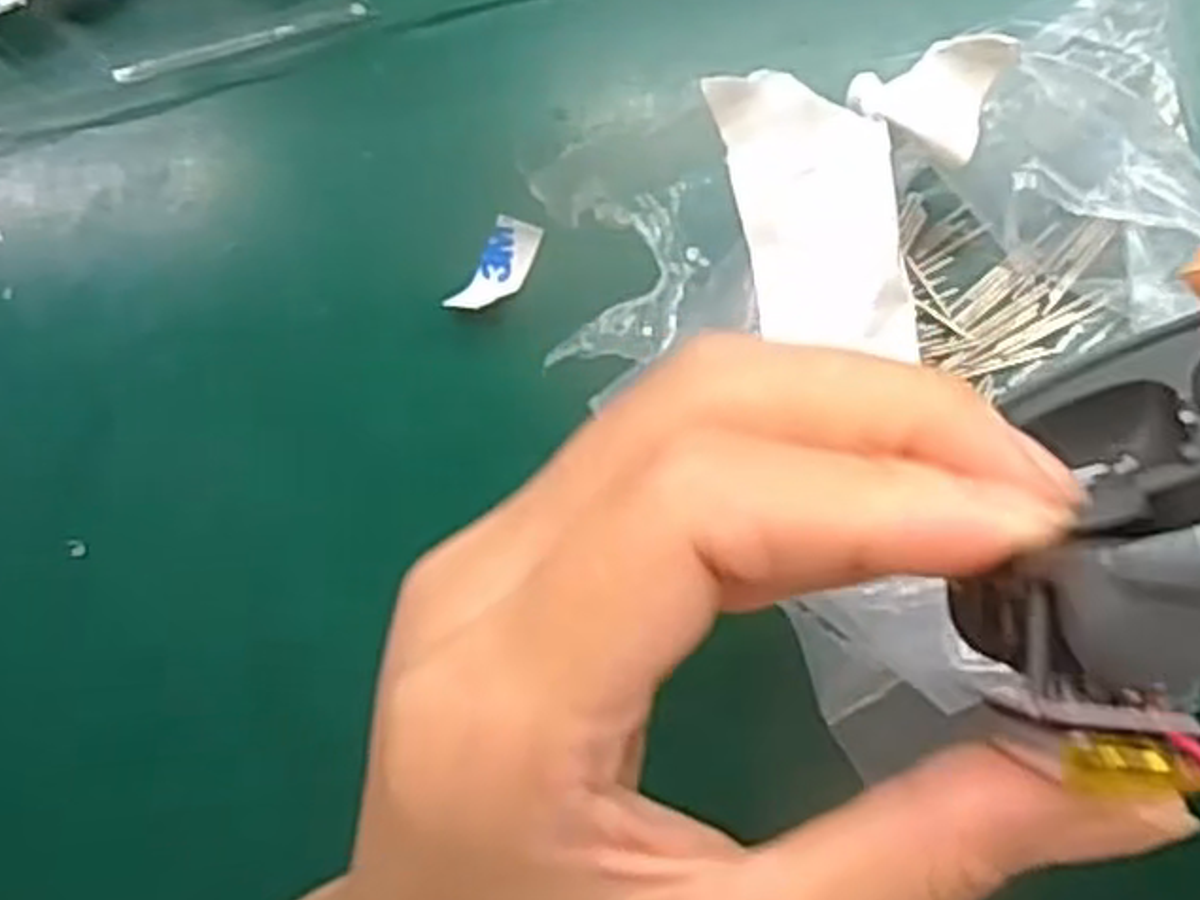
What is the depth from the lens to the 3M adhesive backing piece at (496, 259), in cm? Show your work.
Edges: (530, 223), (471, 312)
Actual span parallel to the image plane ≈ 2.3 cm
Span in pixels = √((530 − 471)² + (312 − 223)²) = 107 px
Focal length ≈ 1260 px
Depth = focal length × actual span / span in pixels = 1260 × 2.3 / 107 = 27.1 cm
